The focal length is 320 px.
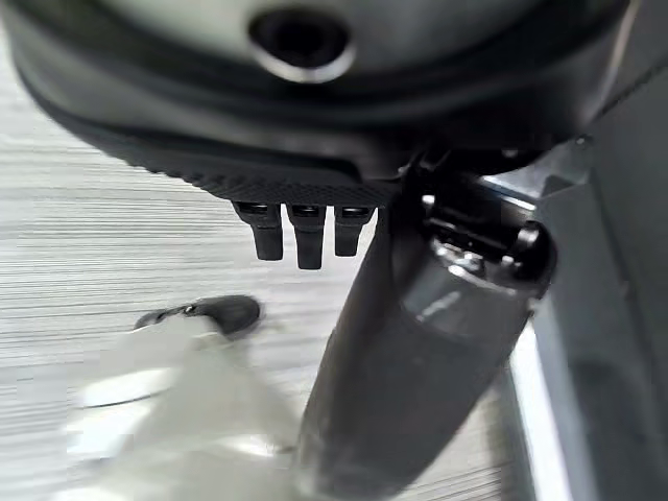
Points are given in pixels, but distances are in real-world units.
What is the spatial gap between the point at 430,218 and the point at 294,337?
609 mm

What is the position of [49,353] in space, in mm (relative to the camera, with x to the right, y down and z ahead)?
(-515, 157, 537)

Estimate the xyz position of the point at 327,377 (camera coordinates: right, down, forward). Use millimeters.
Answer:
(-8, 41, 111)

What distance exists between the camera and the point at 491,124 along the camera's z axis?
60mm

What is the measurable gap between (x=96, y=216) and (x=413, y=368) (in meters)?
0.725

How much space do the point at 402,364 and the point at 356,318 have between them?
0.067 feet

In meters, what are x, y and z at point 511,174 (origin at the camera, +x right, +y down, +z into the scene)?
(0.039, -0.021, 0.077)

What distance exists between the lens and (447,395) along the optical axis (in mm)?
88

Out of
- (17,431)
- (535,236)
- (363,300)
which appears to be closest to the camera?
(535,236)

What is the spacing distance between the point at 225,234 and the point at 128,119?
0.632 m

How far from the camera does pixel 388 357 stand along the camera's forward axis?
9.2 cm

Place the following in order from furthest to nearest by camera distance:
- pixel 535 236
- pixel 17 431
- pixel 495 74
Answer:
pixel 17 431 > pixel 535 236 > pixel 495 74

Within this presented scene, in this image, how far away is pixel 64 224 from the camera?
0.584m

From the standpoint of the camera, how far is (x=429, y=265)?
7.9 centimetres

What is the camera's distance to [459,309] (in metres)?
0.079

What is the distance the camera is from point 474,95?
54 mm

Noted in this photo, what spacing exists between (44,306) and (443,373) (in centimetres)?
72.9

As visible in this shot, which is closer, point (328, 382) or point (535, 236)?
point (535, 236)

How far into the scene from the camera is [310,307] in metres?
0.671

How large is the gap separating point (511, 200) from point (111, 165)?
30.34 inches

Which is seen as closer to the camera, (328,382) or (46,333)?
(328,382)

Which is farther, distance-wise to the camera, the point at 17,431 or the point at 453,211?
the point at 17,431

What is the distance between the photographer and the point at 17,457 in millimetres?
494
